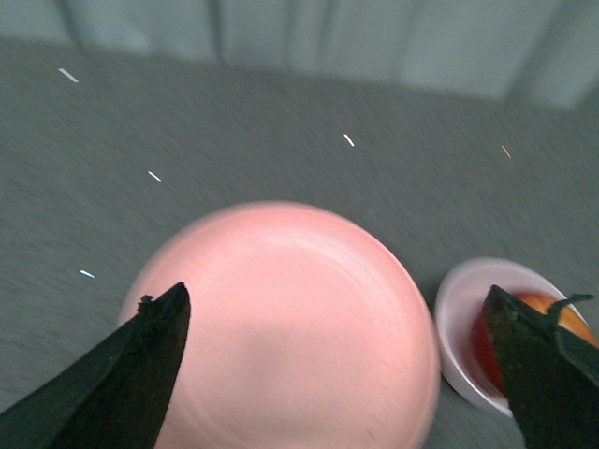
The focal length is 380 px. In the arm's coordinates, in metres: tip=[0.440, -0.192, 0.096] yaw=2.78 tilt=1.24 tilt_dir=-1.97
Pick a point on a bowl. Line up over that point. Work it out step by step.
Bowl: pixel (464, 287)
Spot straight below the gripper: (270, 446)
Gap right in the picture: about 0.153 m
Gap up in the picture: about 0.118 m
Picture right, in the arm's axes = (cos(yaw), sin(yaw)) = (cos(2.78), sin(2.78)) = (-0.935, 0.354)
Picture up, in the arm's axes = (-sin(yaw), cos(yaw)) = (-0.354, -0.935)
Move = gap right * picture right + gap up * picture up = 0.153 * (-0.935, 0.354) + 0.118 * (-0.354, -0.935) = (-0.185, -0.056) m
Target = tip + move = (0.440, -0.192) + (-0.185, -0.056) = (0.255, -0.248) m
Length of the move = sqrt((-0.185)^2 + (-0.056)^2) = 0.193 m
Already lined up (within 0.02 m)? 0.193 >= 0.02, so no
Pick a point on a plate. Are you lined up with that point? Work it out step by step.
Plate: pixel (311, 350)
Spot straight below the gripper: (270, 446)
Gap right in the picture: about 0.027 m
Gap up in the picture: about 0.066 m
Picture right, in the arm's axes = (cos(yaw), sin(yaw)) = (cos(2.78), sin(2.78)) = (-0.935, 0.354)
Picture up, in the arm's axes = (-sin(yaw), cos(yaw)) = (-0.354, -0.935)
Move = gap right * picture right + gap up * picture up = 0.027 * (-0.935, 0.354) + 0.066 * (-0.354, -0.935) = (-0.049, -0.052) m
Target = tip + move = (0.440, -0.192) + (-0.049, -0.052) = (0.391, -0.244) m
Length of the move = sqrt((-0.049)^2 + (-0.052)^2) = 0.071 m
Lined up (within 0.02 m)? 0.071 >= 0.02, so no
